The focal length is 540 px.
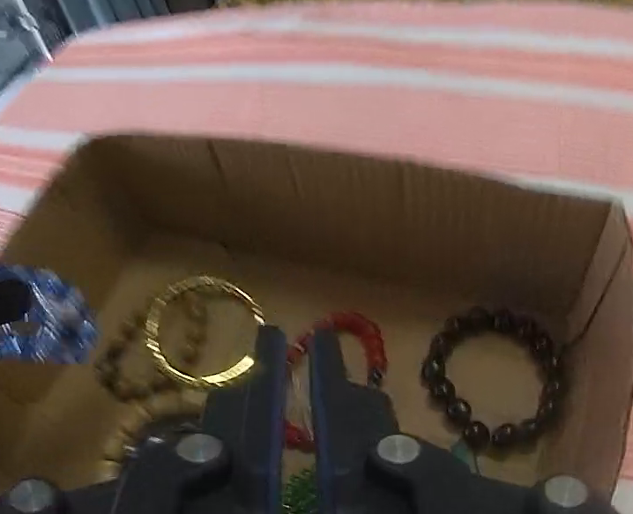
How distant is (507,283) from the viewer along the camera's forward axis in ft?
0.845

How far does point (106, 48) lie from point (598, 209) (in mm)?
582

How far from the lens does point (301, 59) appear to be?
0.469m

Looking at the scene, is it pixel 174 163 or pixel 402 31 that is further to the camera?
pixel 402 31

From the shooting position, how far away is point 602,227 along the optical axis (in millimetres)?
204

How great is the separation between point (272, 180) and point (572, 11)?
0.383 m

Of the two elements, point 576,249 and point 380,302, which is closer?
point 576,249

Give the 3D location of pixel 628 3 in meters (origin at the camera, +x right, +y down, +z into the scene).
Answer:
(0.716, -0.548, 0.976)

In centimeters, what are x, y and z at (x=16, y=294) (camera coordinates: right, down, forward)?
(-11.8, 1.7, 19.1)

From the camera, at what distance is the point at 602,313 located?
202 mm

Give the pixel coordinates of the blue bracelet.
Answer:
(41, 325)

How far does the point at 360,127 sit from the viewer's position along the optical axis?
39.5 centimetres

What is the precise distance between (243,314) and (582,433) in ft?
0.625

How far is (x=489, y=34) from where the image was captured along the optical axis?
44.2 cm

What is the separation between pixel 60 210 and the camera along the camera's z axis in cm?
29.4

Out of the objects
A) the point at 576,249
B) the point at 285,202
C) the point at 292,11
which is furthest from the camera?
the point at 292,11

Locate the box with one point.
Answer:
(623,294)

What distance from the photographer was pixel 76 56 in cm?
59.1

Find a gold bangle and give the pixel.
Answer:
[204, 334]

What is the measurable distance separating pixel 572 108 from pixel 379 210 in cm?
21.6
